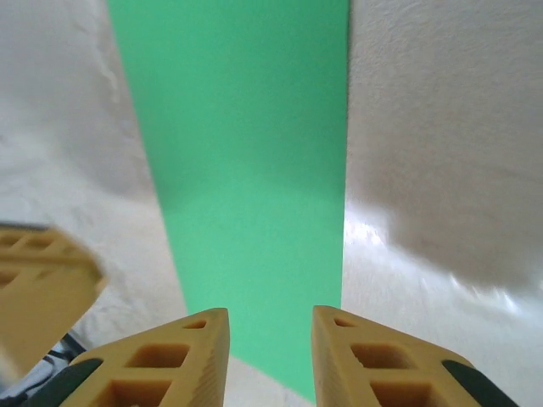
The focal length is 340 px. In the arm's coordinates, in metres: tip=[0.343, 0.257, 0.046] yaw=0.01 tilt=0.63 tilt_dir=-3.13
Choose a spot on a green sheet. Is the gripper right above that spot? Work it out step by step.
Green sheet: pixel (238, 82)
Spot straight below the gripper: (332, 258)
Offset right in the picture ≈ -0.039 m
Offset up in the picture ≈ 0.057 m
Picture right, in the arm's axes = (cos(yaw), sin(yaw)) = (cos(0.01), sin(0.01)) = (1.000, 0.010)
Picture up, in the arm's axes = (-sin(yaw), cos(yaw)) = (-0.010, 1.000)
Move = offset right × picture right + offset up × picture up = -0.039 × (1.000, 0.010) + 0.057 × (-0.010, 1.000) = (-0.040, 0.057) m
Target = tip + move = (0.343, 0.257) + (-0.040, 0.057) = (0.303, 0.314) m
Length of the move = √((-0.040)² + 0.057²) = 0.070 m
Lined up (within 0.02 m)? 0.070 ≥ 0.02, so no
